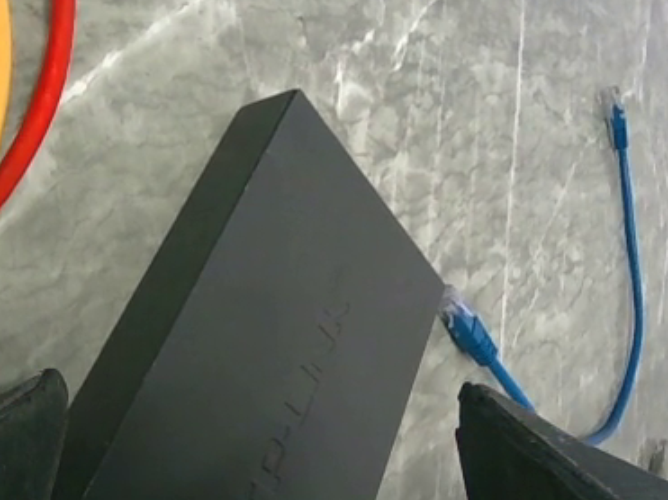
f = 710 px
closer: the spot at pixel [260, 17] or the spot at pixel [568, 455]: spot at pixel [568, 455]
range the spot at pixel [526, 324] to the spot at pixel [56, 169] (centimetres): 27.5
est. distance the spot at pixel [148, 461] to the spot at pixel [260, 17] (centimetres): 15.3
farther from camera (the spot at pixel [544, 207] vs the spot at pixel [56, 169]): spot at pixel [544, 207]
